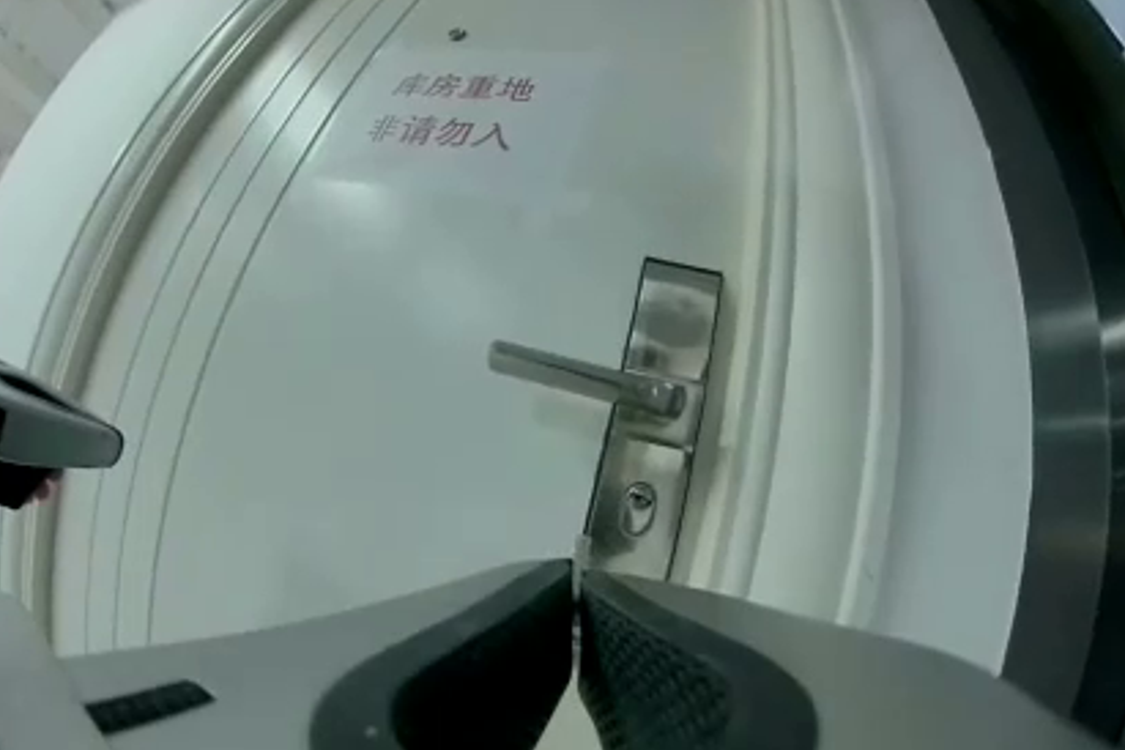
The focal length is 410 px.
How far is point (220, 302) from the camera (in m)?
0.36
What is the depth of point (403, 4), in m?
0.50
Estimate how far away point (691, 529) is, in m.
0.29
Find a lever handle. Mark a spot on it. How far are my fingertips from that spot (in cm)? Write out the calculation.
Where the fingertips would meet: at (564, 553), depth ≈ 10.7 cm
Lever handle: at (622, 387), depth ≈ 26.2 cm
Forward = object depth − fingertip depth = 26.2 − 10.7 = 15.5 cm
Right of the fingertips ≈ 2.8 cm
Down from the fingertips ≈ -3.5 cm
Distance = √(forward² + right² + down²) = √(15.5² + 2.8² + (-3.5)²) = 16.1 cm
